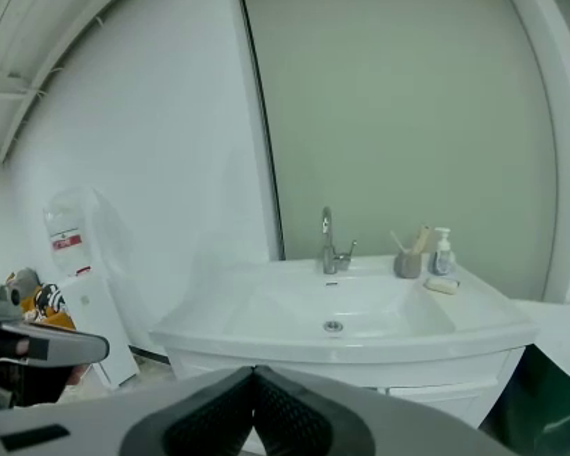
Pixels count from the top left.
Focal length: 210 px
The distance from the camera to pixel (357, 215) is 37.6in.
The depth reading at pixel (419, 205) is 35.0in.
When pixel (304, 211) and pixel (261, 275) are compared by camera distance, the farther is pixel (304, 211).
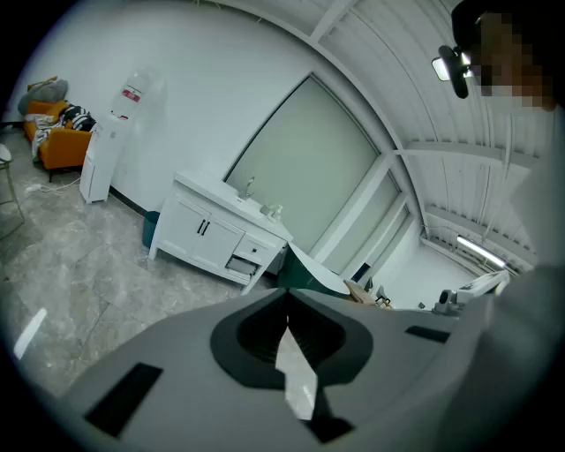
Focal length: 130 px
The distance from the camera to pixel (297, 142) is 56.7in.
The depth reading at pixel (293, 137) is 55.4in.
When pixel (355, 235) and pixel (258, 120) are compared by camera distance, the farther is pixel (355, 235).
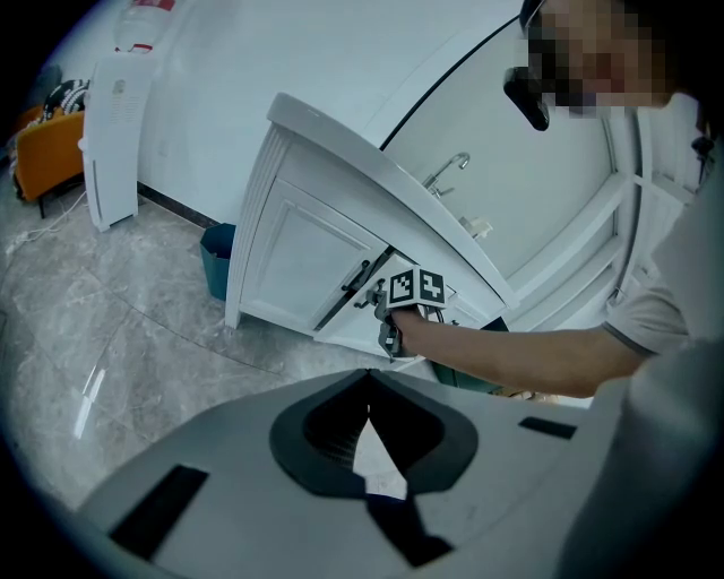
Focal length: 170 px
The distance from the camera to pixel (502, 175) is 30.0in.
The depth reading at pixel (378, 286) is 17.0in.
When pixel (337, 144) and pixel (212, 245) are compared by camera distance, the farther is pixel (212, 245).
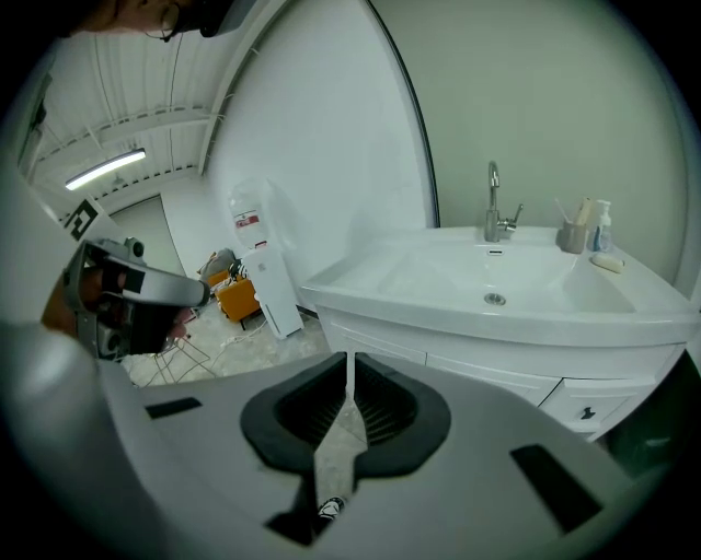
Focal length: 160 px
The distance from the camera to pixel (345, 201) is 33.7in.
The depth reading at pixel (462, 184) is 23.6in.
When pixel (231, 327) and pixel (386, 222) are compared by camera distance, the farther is pixel (231, 327).
